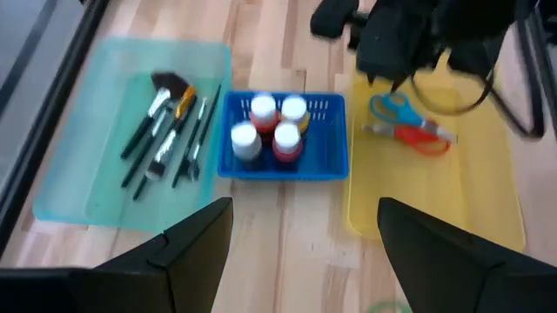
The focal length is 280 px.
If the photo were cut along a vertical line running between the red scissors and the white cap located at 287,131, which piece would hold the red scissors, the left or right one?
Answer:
right
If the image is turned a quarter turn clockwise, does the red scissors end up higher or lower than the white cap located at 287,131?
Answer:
lower
